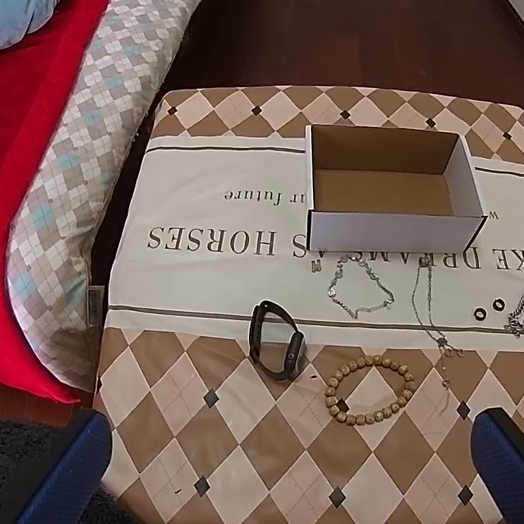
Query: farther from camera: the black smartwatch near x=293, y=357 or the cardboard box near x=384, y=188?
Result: the cardboard box
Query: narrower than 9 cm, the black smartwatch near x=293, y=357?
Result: yes
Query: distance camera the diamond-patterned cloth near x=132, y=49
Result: 64.0 cm
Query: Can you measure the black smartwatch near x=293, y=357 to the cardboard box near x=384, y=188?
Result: 23.9 cm
